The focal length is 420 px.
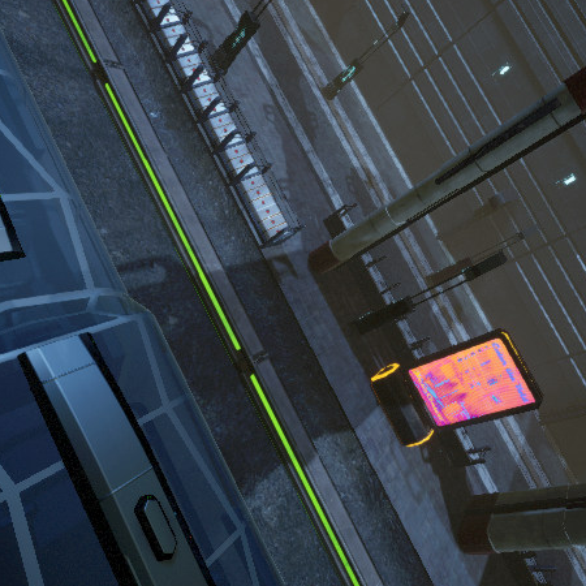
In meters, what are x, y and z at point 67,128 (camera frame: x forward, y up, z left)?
(12.10, 4.60, 6.17)

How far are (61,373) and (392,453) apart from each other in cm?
1207

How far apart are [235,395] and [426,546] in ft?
25.2

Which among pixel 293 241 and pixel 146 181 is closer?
pixel 146 181

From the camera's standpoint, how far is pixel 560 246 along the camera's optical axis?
20.3m

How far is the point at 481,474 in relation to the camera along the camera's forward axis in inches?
654

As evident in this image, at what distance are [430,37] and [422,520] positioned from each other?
2347cm

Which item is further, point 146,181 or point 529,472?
point 529,472

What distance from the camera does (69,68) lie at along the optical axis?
12971 mm

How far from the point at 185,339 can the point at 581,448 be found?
76.0ft

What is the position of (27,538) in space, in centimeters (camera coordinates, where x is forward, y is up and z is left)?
(342, -180, 192)

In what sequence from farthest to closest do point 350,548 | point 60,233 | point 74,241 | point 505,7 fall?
point 505,7 > point 350,548 > point 60,233 > point 74,241

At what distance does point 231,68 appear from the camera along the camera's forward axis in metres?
16.7

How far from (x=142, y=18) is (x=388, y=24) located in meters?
15.1

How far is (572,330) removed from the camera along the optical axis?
20.9 metres

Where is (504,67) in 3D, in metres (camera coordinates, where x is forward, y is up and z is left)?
(19.88, 11.70, -10.97)

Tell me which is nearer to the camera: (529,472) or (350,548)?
(350,548)

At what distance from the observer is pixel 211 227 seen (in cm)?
1370

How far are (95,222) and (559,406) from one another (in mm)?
24601

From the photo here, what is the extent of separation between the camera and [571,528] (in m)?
11.5

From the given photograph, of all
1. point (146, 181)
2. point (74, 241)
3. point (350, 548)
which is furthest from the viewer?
point (146, 181)

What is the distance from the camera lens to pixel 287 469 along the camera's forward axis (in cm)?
1213

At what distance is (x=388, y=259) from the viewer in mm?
18805
